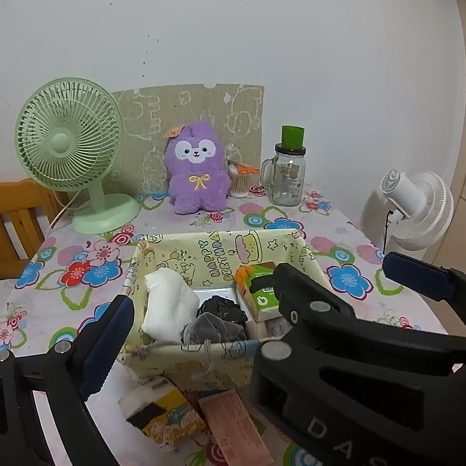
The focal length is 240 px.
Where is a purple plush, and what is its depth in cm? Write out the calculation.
Location: (196, 170)
Endpoints: (168, 172), (224, 164)
Span in the image = sqrt((224 - 168)^2 + (172 - 164)^2) = 57 px
Physical span ≈ 12.9 cm
Distance from the camera = focal length * physical span / span in the image = 240 * 12.9 / 57 = 54.3 cm
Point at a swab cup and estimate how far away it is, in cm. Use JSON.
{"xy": [239, 182], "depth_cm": 57.3}
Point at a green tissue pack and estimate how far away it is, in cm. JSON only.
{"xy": [257, 291], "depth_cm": 24.8}
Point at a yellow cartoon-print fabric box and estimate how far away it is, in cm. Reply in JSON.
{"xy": [218, 248], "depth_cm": 28.8}
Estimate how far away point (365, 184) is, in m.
0.732
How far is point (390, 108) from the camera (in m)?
0.585
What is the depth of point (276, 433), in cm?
16.5
